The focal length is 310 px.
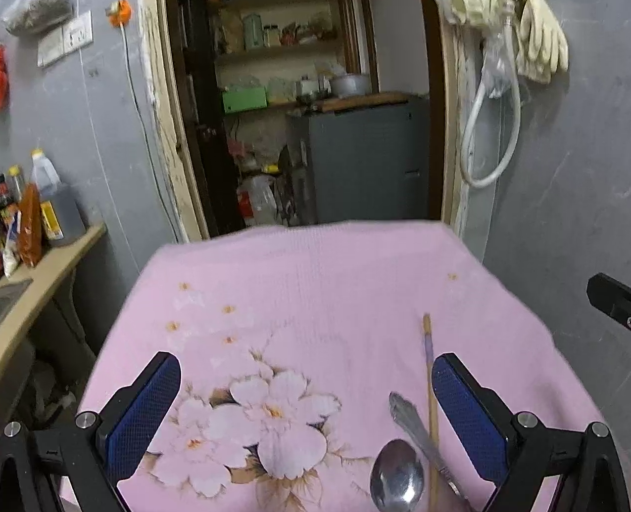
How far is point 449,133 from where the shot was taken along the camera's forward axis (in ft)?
2.293

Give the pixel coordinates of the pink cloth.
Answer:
[312, 280]

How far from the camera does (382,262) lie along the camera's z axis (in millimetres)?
379

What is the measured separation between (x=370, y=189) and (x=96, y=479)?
112.7cm

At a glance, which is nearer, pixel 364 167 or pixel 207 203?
pixel 207 203

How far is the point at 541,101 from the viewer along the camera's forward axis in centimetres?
47.8

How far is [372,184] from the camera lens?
109.1 cm

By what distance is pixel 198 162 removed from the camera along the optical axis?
72.7 centimetres

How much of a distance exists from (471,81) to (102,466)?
33.97 inches

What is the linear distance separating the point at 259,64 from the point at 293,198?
0.923m

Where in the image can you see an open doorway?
[302,73]

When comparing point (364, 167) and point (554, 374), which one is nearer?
point (554, 374)

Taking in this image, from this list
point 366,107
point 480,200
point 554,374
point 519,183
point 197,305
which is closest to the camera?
point 554,374

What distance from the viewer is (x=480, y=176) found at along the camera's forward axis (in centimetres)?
72.0

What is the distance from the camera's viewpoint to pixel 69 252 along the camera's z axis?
0.519 m

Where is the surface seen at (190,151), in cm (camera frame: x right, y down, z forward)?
(-30.3, -25.7, 67.0)

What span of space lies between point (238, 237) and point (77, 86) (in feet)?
1.839

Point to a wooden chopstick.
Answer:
(430, 399)

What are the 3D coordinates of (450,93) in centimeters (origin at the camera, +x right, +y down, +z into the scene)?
(34.6, -41.9, 64.4)

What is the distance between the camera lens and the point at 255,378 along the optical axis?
246 mm

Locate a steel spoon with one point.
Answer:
[397,478]

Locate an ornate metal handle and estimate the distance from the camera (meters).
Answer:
[411,419], 0.198 meters
